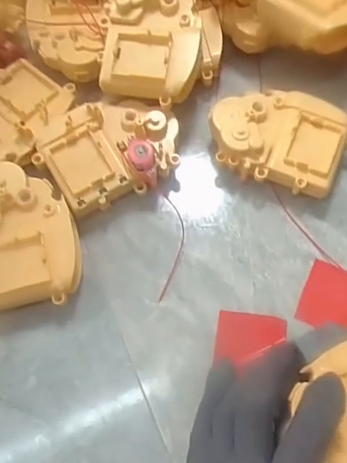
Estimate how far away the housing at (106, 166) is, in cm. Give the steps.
Edges: (32, 159), (179, 159)
Actual size ≈ 10.7 cm
Size in pixels = 179 - 32 = 147 px
Focal length ≈ 450 px
Distance = focal length · actual size / size in pixels = 450 · 10.7 / 147 = 32.8 cm
